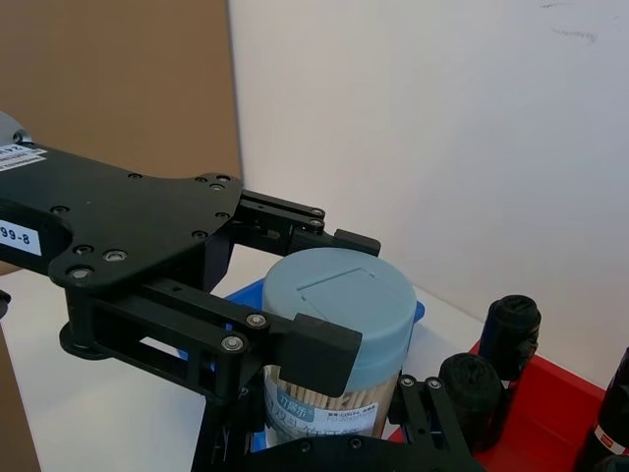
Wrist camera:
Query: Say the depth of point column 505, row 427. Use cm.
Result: 38.9 centimetres
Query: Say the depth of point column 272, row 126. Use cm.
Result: 73.3 centimetres
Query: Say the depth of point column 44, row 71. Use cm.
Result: 56.4 centimetres
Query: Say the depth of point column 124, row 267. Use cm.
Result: 10.2 centimetres
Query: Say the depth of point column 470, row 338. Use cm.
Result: 50.6 centimetres
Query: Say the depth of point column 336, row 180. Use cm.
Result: 65.6 centimetres
